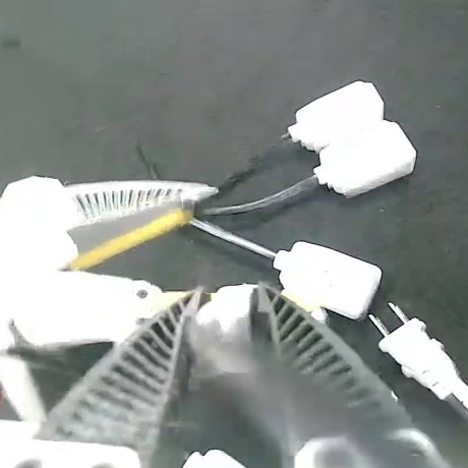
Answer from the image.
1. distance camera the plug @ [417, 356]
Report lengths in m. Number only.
0.23
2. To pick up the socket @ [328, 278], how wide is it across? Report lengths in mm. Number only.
33
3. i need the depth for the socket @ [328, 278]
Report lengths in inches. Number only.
10
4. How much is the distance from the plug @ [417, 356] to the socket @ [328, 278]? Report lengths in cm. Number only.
6
